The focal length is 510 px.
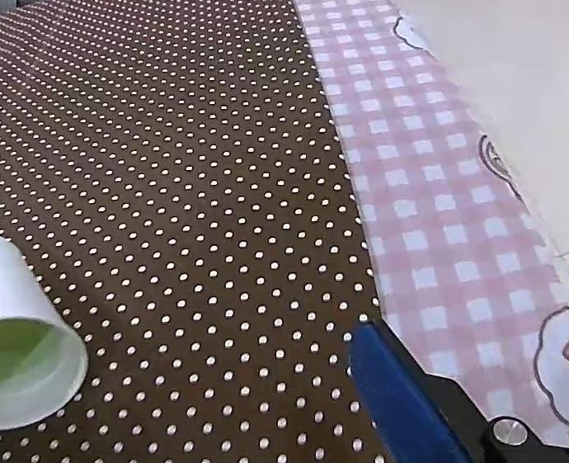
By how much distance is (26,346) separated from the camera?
22.1cm

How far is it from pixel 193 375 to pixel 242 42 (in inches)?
11.65

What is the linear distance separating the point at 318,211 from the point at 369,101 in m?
0.107

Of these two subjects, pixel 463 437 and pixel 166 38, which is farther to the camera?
pixel 166 38

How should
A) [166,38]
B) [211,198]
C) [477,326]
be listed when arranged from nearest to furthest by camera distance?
[477,326]
[211,198]
[166,38]

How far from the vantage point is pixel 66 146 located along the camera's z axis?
0.350m

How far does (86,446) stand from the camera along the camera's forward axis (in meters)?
0.206

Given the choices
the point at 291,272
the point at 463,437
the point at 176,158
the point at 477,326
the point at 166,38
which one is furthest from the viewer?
the point at 166,38

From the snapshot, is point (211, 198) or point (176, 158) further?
point (176, 158)

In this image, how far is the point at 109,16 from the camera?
0.497 meters

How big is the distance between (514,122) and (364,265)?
1368mm

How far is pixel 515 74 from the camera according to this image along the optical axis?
1551 mm

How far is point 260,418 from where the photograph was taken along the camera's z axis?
0.693 feet

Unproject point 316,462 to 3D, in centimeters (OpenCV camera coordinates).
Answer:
(1.8, 9.5, 19.6)

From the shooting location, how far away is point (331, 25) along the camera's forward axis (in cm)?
41.9

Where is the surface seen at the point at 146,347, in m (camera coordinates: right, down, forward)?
(-0.065, 0.057, 0.238)

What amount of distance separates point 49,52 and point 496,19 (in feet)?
6.030

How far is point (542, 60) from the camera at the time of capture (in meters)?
1.593

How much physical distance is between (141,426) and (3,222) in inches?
7.13

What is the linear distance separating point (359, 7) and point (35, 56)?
33.2cm

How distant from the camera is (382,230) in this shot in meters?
0.272

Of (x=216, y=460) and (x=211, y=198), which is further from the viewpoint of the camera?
(x=211, y=198)

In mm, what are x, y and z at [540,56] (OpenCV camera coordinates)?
(968, -581, 1606)
